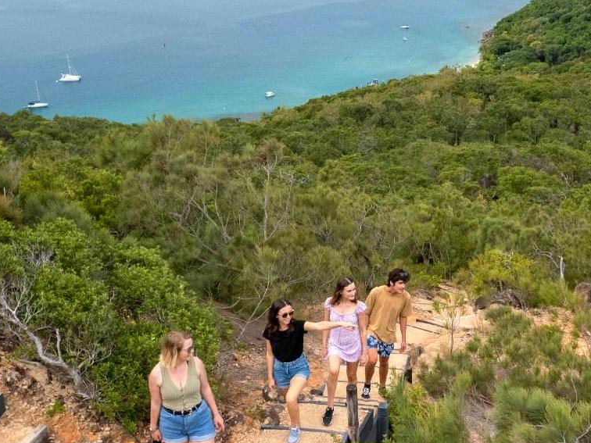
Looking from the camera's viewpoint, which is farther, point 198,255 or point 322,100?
point 322,100

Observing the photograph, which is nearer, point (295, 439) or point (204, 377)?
point (204, 377)

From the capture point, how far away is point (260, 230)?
978 centimetres

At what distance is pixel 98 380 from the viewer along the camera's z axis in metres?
5.14

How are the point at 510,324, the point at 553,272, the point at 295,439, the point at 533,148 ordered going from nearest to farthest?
1. the point at 295,439
2. the point at 510,324
3. the point at 553,272
4. the point at 533,148

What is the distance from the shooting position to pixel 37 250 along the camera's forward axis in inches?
227

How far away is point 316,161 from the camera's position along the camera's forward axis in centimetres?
3503

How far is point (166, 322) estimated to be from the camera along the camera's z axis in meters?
5.75

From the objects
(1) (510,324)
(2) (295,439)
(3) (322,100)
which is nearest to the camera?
(2) (295,439)

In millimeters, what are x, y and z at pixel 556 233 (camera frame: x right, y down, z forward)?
(6203, 278, 13288)

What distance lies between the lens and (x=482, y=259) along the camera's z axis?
1179cm

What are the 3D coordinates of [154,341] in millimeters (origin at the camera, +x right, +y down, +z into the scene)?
(-1344, 1147, 5278)

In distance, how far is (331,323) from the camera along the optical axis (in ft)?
15.2

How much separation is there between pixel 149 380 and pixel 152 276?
208cm

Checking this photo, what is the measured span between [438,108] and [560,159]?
533 inches

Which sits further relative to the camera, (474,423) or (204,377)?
(474,423)

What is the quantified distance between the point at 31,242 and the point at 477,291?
27.3ft

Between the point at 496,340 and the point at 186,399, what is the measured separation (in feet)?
13.0

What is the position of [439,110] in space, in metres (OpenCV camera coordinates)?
(11.02, -8.48, 42.51)

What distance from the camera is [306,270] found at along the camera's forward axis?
903 cm

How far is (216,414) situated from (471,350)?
138 inches

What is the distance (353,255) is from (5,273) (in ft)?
22.6

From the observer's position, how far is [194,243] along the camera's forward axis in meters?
10.2
